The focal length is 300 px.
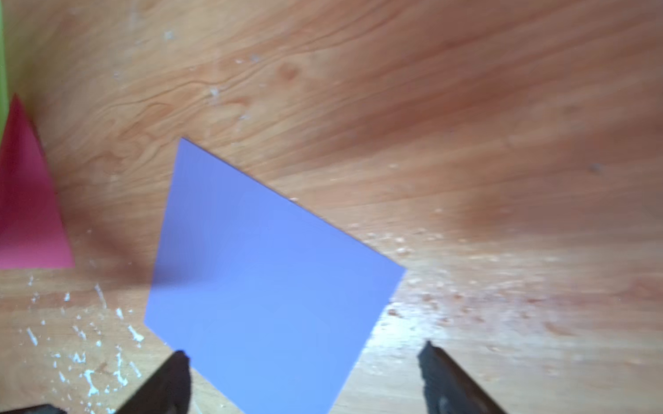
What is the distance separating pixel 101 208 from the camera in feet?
0.699

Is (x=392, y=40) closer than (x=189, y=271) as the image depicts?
Yes

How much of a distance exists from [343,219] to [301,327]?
2.64 inches

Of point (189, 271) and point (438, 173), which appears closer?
point (438, 173)

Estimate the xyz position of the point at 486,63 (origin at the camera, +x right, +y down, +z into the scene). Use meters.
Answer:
(0.058, -0.051, 0.117)

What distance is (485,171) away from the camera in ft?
0.410

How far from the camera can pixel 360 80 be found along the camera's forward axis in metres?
0.133

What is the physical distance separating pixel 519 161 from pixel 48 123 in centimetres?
31.3

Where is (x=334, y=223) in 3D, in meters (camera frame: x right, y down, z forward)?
(0.001, 0.007, 0.151)

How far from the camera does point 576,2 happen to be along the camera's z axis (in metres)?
0.105

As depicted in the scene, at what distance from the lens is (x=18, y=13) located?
0.202 m

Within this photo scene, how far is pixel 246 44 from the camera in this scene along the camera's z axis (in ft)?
0.482

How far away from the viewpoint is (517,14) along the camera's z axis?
0.111 m

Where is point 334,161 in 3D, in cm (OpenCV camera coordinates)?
(0.1, -2.1, 14.5)

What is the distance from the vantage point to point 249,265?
0.574 ft

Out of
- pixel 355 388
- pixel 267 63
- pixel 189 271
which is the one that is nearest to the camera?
pixel 267 63

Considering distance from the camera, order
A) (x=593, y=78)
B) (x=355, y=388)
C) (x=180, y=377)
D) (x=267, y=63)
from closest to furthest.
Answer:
(x=180, y=377)
(x=593, y=78)
(x=267, y=63)
(x=355, y=388)

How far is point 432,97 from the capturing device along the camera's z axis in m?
0.125

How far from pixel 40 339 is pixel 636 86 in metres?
0.476

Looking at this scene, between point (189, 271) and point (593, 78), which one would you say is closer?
point (593, 78)

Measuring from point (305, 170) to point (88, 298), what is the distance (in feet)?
0.776

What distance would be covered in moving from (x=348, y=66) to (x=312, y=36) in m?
0.022
